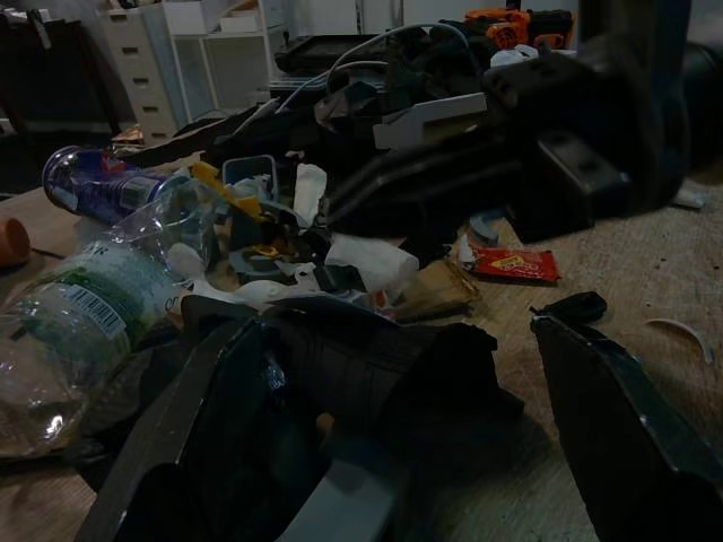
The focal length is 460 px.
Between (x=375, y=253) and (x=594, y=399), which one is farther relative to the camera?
(x=375, y=253)

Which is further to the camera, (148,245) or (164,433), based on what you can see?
(148,245)

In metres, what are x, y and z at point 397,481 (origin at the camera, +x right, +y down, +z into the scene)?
(0.010, 0.072, 0.153)

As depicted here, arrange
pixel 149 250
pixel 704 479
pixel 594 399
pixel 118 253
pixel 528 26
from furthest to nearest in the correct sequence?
pixel 528 26 → pixel 149 250 → pixel 118 253 → pixel 594 399 → pixel 704 479

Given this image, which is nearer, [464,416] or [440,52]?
[464,416]

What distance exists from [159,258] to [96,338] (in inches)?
3.84

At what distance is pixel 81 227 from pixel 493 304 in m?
0.287

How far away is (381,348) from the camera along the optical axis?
0.165m

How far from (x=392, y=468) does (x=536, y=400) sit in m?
0.095

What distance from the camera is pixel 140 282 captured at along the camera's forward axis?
220 mm

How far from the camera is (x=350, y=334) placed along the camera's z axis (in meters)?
0.175

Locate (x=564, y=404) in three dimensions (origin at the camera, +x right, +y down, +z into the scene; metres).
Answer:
(0.040, 0.028, 0.093)

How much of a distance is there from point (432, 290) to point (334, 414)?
13.4 centimetres

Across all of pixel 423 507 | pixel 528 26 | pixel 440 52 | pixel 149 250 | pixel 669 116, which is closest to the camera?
pixel 669 116

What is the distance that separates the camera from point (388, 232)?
0.175 m

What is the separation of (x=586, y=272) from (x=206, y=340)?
0.274 metres

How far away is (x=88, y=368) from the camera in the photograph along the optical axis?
0.193m

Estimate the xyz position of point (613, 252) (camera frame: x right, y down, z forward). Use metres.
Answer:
(0.172, -0.012, 0.317)

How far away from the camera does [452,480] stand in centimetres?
18.7

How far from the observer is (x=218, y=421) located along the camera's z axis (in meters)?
0.076

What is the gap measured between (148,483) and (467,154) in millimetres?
134

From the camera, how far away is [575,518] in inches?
6.74

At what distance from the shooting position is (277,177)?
1.221 feet
